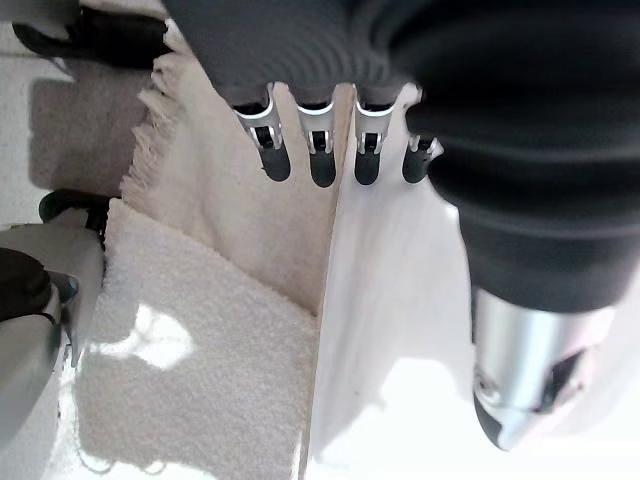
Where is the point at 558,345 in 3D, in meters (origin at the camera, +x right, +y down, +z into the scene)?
(0.070, 0.026, 0.094)

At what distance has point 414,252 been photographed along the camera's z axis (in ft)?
0.745

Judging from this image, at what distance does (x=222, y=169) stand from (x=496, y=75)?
25.0 cm

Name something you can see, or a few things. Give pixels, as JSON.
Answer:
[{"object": "pale fringed rug", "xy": [199, 350]}]

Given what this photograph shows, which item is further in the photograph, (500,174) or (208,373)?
(208,373)

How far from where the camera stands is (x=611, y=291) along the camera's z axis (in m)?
0.075

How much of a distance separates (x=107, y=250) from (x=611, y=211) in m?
0.378

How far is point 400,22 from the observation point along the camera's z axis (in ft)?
0.217

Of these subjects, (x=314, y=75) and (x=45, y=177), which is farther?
(x=45, y=177)

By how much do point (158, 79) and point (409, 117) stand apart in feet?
1.028

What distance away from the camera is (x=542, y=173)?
6.3 cm

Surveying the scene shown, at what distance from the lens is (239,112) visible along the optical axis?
5.70 inches

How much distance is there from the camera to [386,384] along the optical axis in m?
0.233

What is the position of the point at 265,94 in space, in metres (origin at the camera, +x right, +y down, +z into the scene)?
(-0.026, -0.071, 0.137)

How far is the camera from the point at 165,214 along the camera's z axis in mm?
302

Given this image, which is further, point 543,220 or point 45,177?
point 45,177

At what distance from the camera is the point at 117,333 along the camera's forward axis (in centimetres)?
31.0

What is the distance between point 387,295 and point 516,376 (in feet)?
0.416
